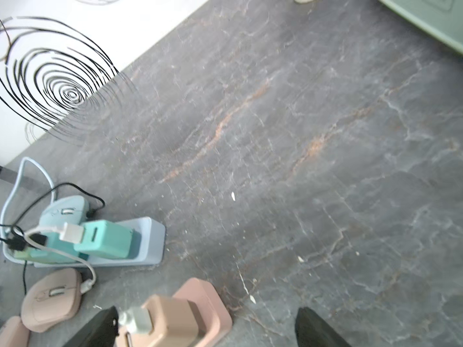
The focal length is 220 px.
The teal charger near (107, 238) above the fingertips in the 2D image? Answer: yes
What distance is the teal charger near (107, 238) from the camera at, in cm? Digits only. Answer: 19.3
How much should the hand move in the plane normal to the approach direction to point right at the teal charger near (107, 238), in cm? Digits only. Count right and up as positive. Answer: -8.9, -3.1
